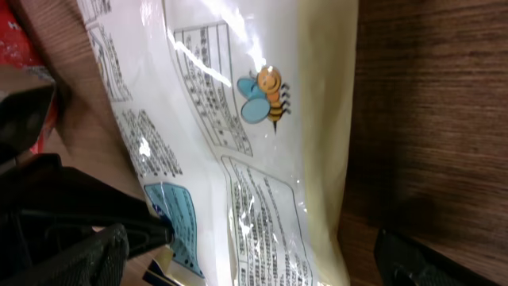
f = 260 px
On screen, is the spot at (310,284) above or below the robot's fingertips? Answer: Below
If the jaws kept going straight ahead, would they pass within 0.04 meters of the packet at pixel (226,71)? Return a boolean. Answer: False
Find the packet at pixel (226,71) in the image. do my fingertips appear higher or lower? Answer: Lower
